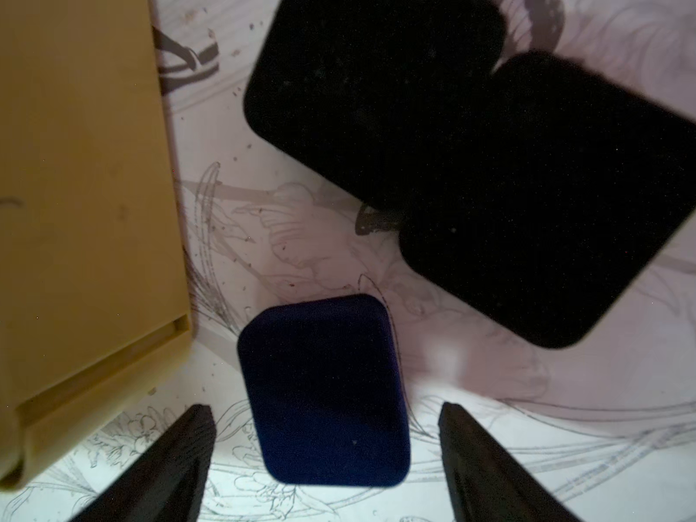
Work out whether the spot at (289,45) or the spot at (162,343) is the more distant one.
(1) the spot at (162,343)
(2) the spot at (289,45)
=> 1
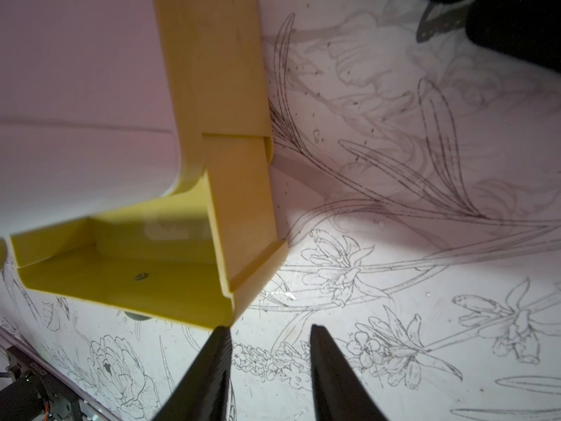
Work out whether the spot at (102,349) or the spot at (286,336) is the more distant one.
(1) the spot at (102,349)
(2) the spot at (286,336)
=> 1
